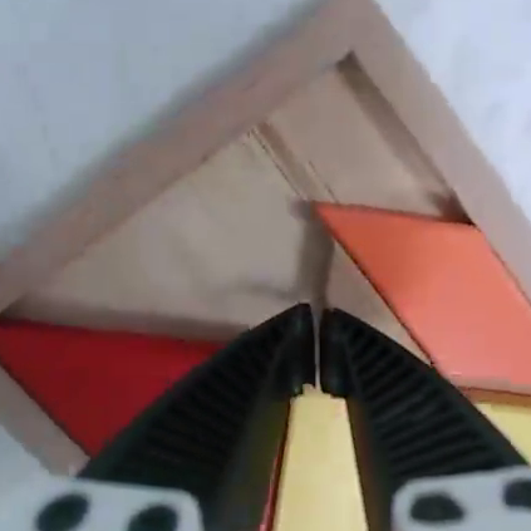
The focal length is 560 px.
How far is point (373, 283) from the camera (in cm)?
12.1
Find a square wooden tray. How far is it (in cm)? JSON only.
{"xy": [450, 162], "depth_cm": 12.0}
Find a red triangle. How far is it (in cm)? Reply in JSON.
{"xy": [93, 370], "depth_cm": 12.5}
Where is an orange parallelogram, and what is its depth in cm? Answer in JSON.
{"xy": [450, 295], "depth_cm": 12.1}
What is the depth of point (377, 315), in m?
0.13
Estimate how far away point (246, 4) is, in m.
0.11
